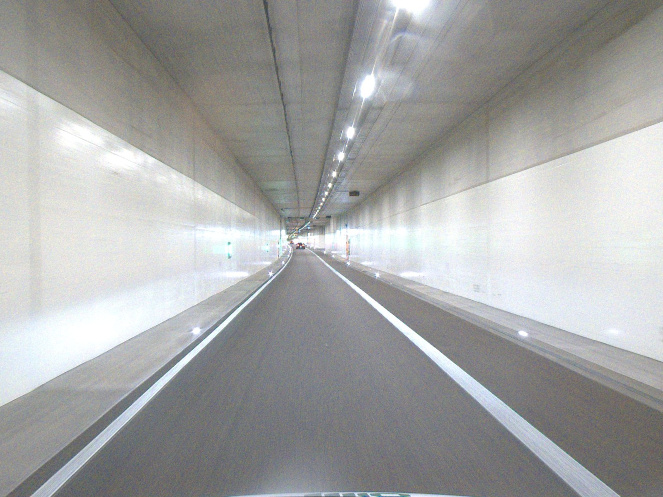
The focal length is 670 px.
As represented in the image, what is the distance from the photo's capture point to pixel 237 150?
81.4 ft

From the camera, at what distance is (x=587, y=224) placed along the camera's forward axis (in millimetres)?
11241

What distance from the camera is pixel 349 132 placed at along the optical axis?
2120cm

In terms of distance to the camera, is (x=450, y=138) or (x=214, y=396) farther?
(x=450, y=138)

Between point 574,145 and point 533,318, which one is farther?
point 533,318

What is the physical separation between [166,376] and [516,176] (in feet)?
32.3

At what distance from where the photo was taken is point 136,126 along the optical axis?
11.1m

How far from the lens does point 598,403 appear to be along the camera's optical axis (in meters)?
6.88

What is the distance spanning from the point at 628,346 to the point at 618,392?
8.98ft

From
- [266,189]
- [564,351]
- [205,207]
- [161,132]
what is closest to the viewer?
[564,351]

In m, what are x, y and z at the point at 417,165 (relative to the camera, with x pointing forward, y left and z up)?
(28.01, -3.59, 3.30)

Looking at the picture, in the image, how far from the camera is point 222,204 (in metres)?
22.1

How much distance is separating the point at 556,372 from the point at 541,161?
5984 mm

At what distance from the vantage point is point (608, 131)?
10424 millimetres

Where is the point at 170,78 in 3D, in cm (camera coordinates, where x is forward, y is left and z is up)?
(1389, 336, 338)

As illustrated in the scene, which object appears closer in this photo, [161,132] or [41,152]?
[41,152]

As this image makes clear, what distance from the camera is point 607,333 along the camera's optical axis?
34.7 feet

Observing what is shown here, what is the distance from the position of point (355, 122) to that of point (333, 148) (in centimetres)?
416

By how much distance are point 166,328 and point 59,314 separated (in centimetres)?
475

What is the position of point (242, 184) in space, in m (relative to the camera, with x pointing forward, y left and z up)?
(29.77, 3.97, 2.72)

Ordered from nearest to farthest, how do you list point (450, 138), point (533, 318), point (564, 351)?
point (564, 351), point (533, 318), point (450, 138)

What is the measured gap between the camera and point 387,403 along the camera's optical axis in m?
6.69

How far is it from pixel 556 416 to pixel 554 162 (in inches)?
293
